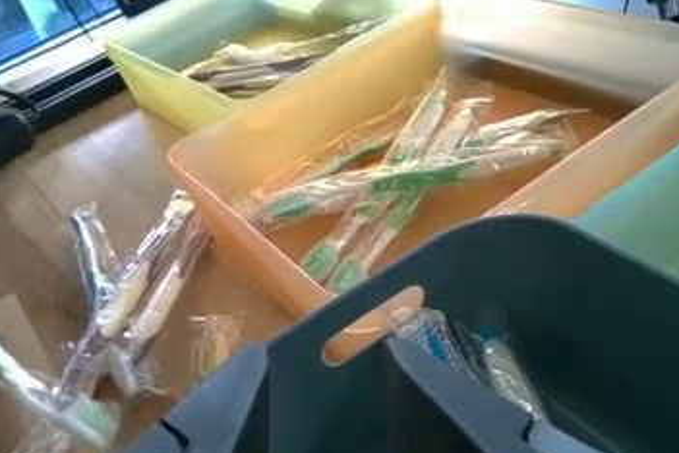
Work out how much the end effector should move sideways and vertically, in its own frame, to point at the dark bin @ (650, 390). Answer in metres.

right by 0.120 metres, then down by 0.064 metres

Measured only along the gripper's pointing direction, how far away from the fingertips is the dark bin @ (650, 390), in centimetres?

9.0 centimetres

